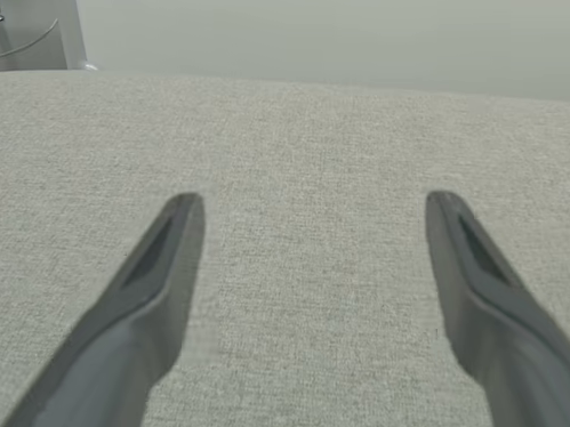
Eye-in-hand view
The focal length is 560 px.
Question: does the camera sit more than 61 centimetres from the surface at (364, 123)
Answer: Nope

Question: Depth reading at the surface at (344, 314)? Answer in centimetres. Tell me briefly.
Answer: It's 23.9 centimetres away.

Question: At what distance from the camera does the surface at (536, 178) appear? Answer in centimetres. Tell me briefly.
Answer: Roughly 32.0 centimetres from the viewpoint.

